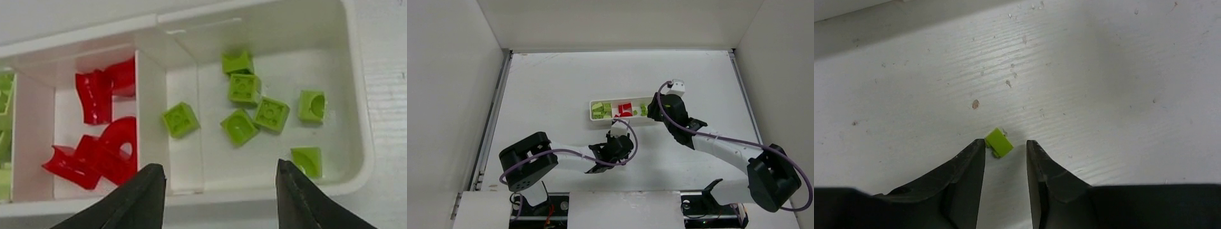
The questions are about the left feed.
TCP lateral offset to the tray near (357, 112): right 6 cm
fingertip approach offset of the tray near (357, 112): 4 cm
